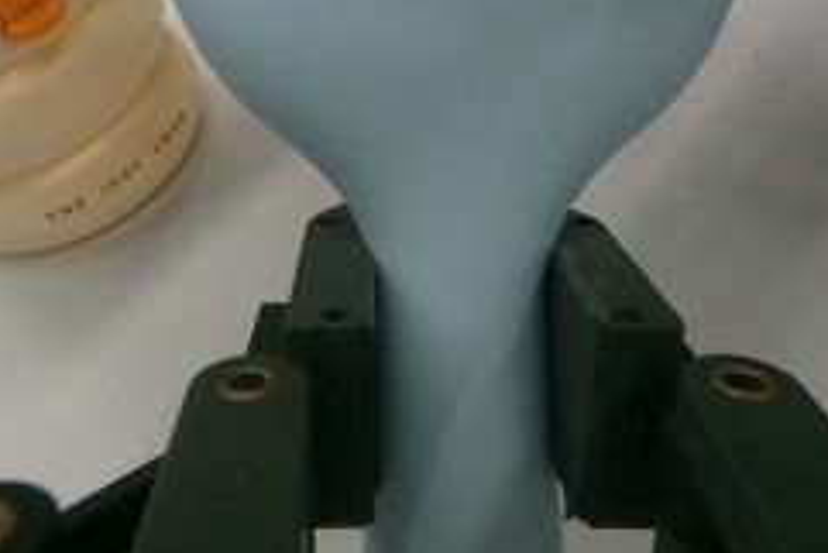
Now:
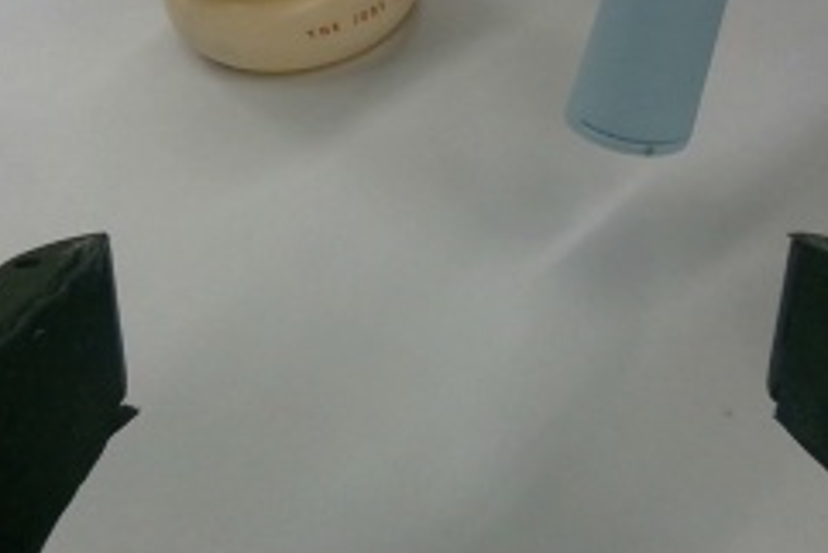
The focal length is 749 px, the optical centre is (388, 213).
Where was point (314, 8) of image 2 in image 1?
[48, 187]
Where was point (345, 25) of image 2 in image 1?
[94, 197]
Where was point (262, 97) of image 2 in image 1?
[23, 282]
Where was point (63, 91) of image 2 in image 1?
out of view
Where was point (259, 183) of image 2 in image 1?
[5, 411]
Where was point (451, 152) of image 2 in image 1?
[226, 345]
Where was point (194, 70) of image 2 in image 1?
out of view
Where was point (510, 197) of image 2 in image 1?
hidden
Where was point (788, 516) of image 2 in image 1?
out of view
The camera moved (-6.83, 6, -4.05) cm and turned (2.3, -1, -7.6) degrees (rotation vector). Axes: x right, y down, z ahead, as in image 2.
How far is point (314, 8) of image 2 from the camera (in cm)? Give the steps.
Match in image 1: (48, 187)
Lens distortion: small
Corrected for the turn = (48, 187) rotated by (-2.3, 1, 7.6) degrees = (69, 174)
Shift in x = 69 - 314 = -245 px
Pixels from centre = 69 - 388 = -319 px
Depth = (focal length * move right - pixels from centre * move ahead) / shift = (749 * (-6.83) - (-319) * (-4.05)) / (-245) = (-5115.67 - 1291.95) / (-245) = -6407.62 / (-245) = 26.2 cm
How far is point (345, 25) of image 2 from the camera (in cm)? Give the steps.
Match in image 1: (94, 197)
Lens distortion: small
Corrected for the turn = (94, 197) rotated by (-2.3, 1, 7.6) degrees = (112, 189)
Shift in x = 112 - 345 = -233 px
Pixels from centre = 112 - 388 = -276 px
Depth = (focal length * move right - pixels from centre * move ahead) / shift = (749 * (-6.83) - (-276) * (-4.05)) / (-233) = (-5115.67 - 1117.8) / (-233) = -6233.47 / (-233) = 26.8 cm
